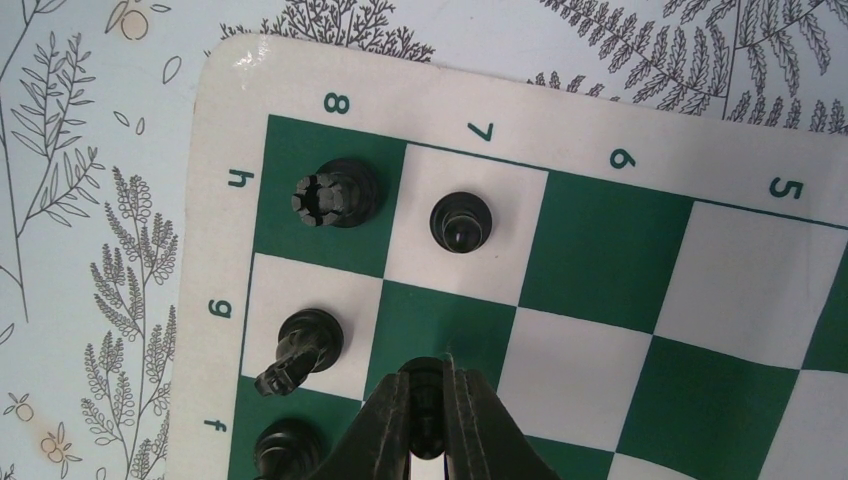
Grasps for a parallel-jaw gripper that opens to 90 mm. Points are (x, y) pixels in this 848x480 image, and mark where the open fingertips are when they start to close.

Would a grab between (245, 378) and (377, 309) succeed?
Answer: Yes

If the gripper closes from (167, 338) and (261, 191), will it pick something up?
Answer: No

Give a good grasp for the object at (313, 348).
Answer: [[259, 302], [355, 383]]

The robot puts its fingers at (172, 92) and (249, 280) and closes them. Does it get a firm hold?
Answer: No

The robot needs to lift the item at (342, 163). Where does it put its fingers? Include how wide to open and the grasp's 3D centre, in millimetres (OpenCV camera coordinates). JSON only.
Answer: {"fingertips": [[278, 193], [413, 192]], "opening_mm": 34, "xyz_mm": [-20, -13, 108]}

